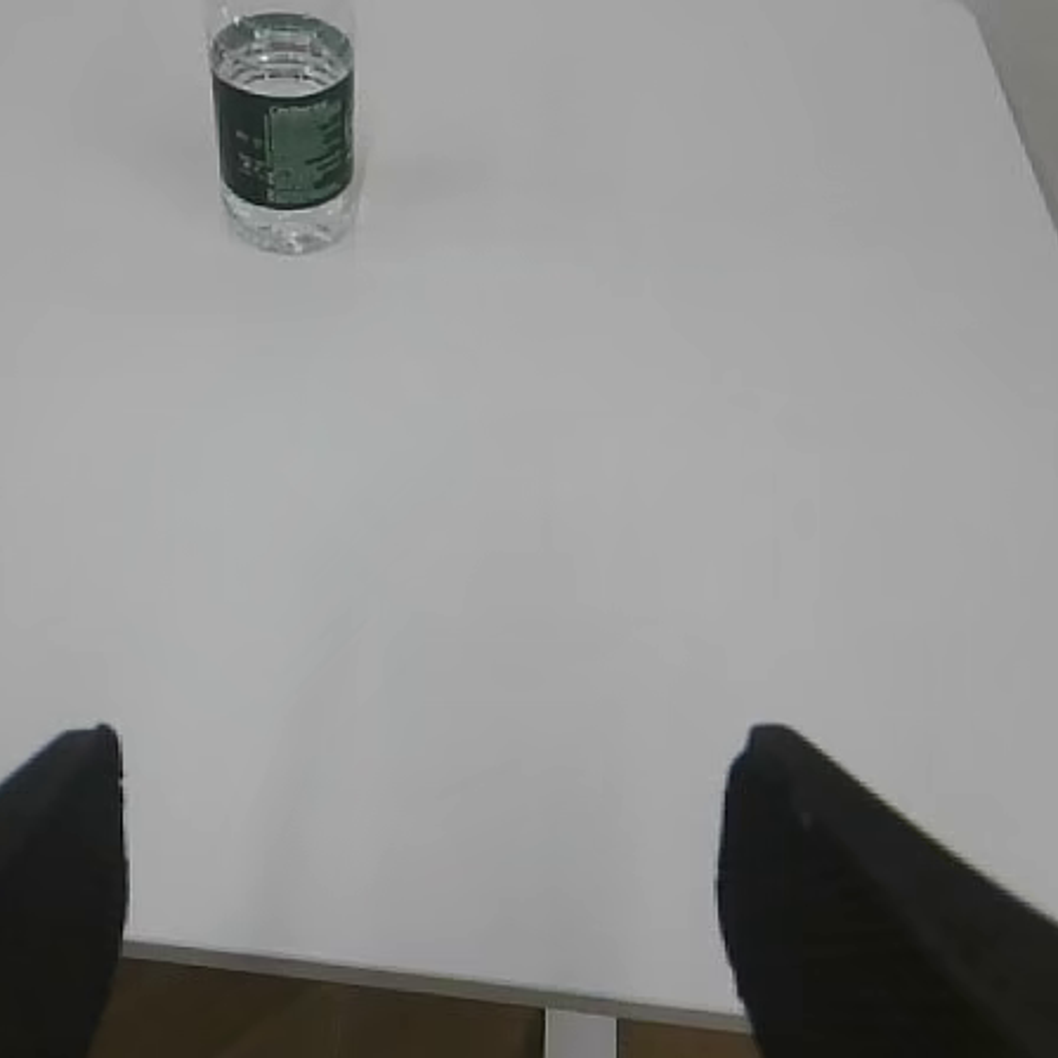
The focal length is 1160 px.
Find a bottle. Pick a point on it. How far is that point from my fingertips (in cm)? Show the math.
Where the fingertips would meet: pixel (419, 766), depth ~ 12.1 cm
Bottle: pixel (279, 64), depth ~ 43.8 cm
Ahead = object depth - fingertip depth = 43.8 - 12.1 = 31.7 cm
Right of the fingertips ~ -5.5 cm
Down from the fingertips ~ -19.8 cm
Straight-line distance = sqrt(ahead**2 + right**2 + down**2) = sqrt(31.7**2 + (-5.5)**2 + (-19.8)**2) = 37.8 cm
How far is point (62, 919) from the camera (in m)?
0.098
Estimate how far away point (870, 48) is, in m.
0.641
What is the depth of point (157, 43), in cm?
59.7
